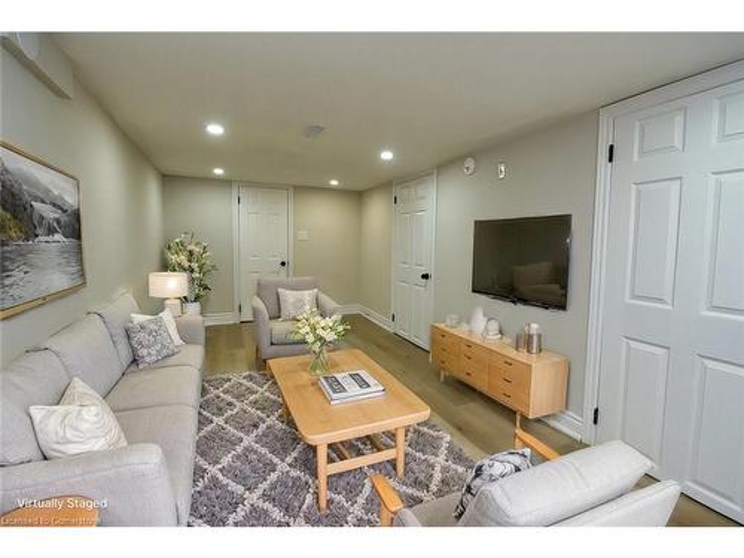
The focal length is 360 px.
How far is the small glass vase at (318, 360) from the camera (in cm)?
240.6
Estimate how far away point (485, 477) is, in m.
1.026
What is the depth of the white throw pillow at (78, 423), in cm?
125.3
